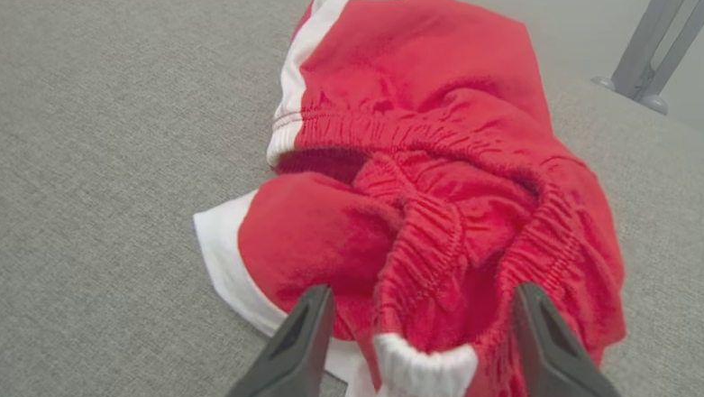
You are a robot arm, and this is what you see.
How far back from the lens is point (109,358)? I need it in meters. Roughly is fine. I'd estimate 0.17 metres.
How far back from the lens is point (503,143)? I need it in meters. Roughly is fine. I'd estimate 0.14 metres.
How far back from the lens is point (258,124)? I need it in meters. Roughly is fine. I'd estimate 0.25 metres.
